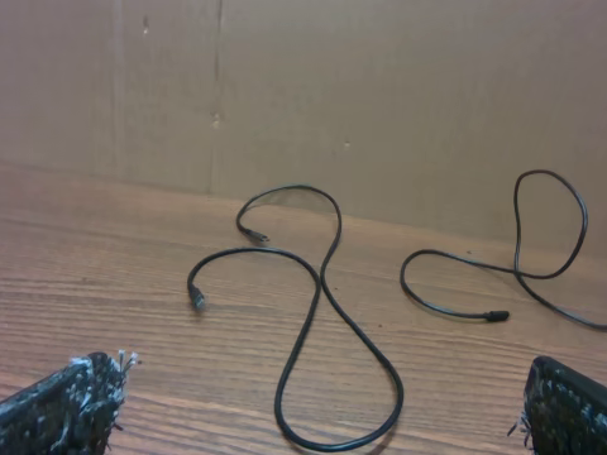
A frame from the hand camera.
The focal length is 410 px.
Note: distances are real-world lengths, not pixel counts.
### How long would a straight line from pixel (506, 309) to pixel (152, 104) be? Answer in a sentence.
They're about 543 mm apart.

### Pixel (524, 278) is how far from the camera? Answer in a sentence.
I'd say 524 mm.

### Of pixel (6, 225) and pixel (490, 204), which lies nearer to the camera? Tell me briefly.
Pixel (6, 225), it seems.

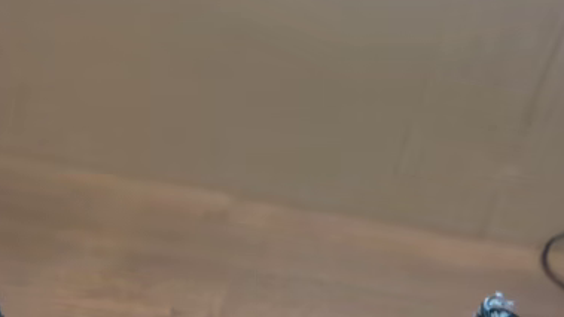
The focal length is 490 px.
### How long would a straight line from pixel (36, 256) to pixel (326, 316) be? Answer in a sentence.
They're about 320 mm apart.

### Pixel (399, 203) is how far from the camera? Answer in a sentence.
I'd say 711 mm.

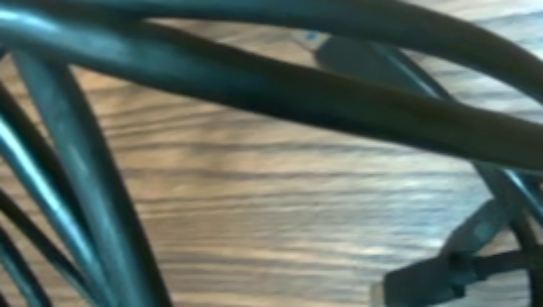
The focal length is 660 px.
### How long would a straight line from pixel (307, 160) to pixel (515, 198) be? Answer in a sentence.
They're about 65 mm apart.

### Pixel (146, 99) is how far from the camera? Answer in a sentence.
I'd say 239 mm.

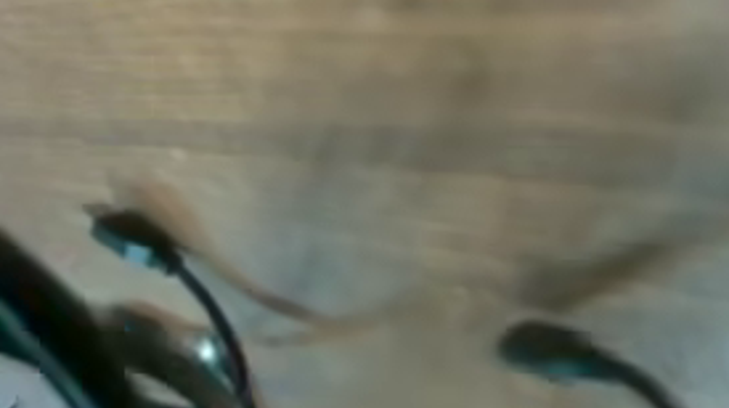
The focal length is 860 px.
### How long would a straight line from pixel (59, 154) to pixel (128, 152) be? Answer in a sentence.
They're about 57 mm apart.

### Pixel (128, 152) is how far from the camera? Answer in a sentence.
I'd say 319 mm.

